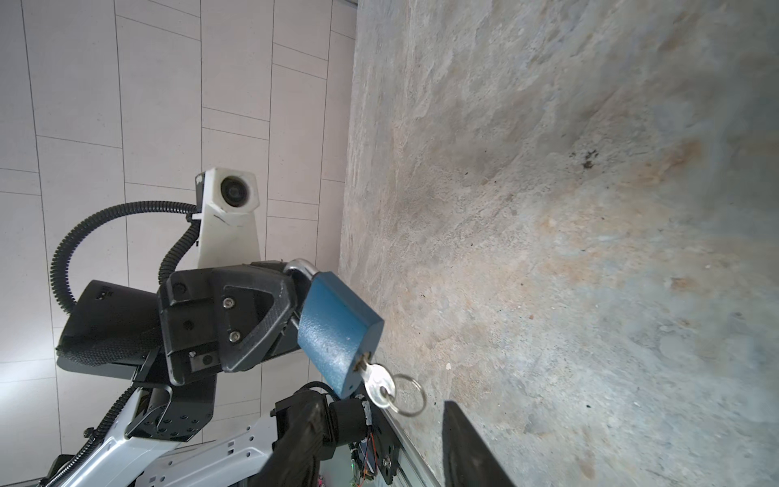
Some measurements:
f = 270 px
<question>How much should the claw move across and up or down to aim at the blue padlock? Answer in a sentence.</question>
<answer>In the wrist camera view, aligning the jaws with the blue padlock takes a move of 15 millimeters to the left and 6 millimeters up.</answer>
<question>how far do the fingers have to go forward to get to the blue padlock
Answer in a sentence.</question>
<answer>Only counting the approach direction, the blue padlock is forward of the fingertip plane by 36 millimeters.</answer>
